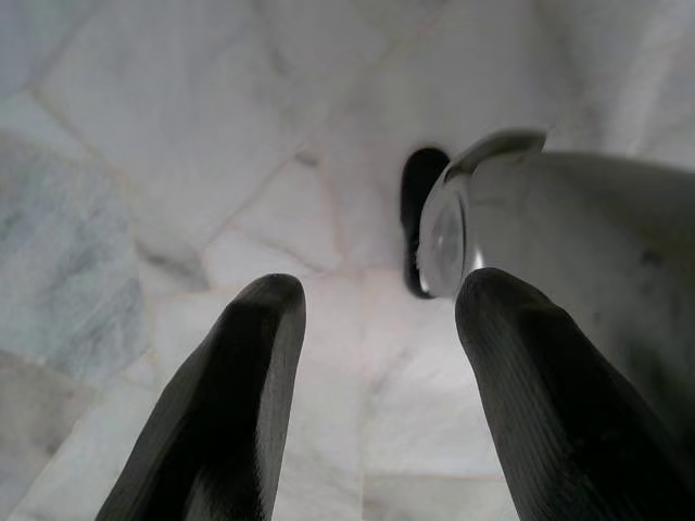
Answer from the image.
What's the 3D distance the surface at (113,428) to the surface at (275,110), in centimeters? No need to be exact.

57

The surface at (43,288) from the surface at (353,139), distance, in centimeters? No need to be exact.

52

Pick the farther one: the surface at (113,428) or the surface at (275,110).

surface at (113,428)

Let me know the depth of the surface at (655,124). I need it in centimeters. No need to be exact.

59

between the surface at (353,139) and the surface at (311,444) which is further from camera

surface at (311,444)

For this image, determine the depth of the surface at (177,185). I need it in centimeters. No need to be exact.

63

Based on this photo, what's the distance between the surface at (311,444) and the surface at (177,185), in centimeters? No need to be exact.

44

